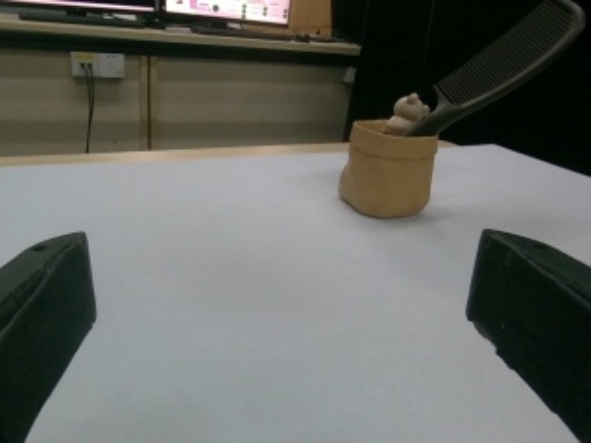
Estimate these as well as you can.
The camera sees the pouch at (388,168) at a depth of 34.7 cm.
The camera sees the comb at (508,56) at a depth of 32.2 cm.
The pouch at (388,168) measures 7.7 cm across.
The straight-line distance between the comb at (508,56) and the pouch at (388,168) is 12.8 cm.
